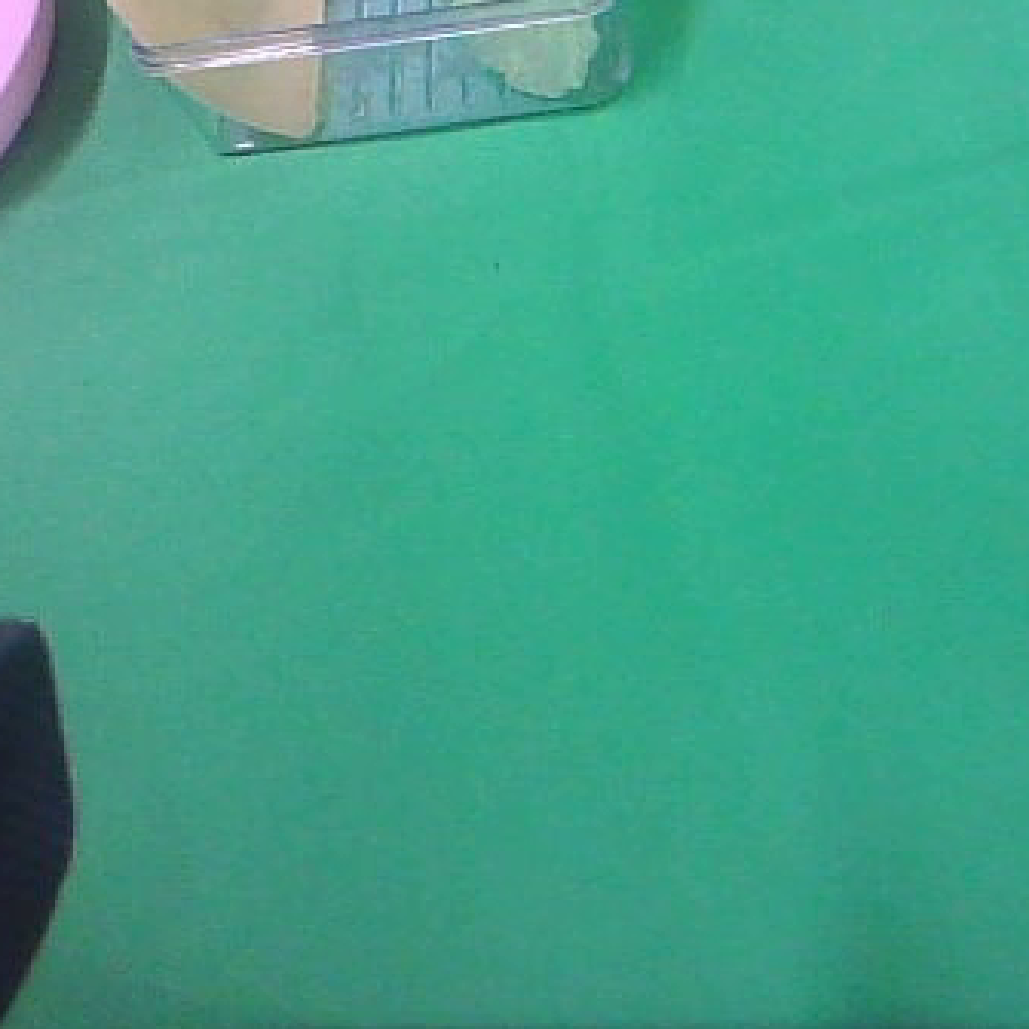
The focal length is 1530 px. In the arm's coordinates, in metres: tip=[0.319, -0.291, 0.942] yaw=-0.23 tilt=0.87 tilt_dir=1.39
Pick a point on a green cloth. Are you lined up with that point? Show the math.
Green cloth: at (632, 561)
Going straight down, the gripper lands at: (664, 980)
Offset right in the picture ~ -0.005 m
Offset up in the picture ~ 0.089 m
Picture right, in the arm's axes = (cos(yaw), sin(yaw)) = (cos(-0.23), sin(-0.23)) = (0.974, -0.228)
Picture up, in the arm's axes = (-sin(yaw), cos(yaw)) = (0.228, 0.974)
Move = offset right * picture right + offset up * picture up = -0.005 * (0.974, -0.228) + 0.089 * (0.228, 0.974) = (0.015, 0.088) m
New position = tip + move = (0.319, -0.291) + (0.015, 0.088) = (0.334, -0.203) m
Length of the move = sqrt(0.015**2 + 0.088**2) = 0.089 m
Lined up (within 0.02 m)? 0.089 >= 0.02, so no
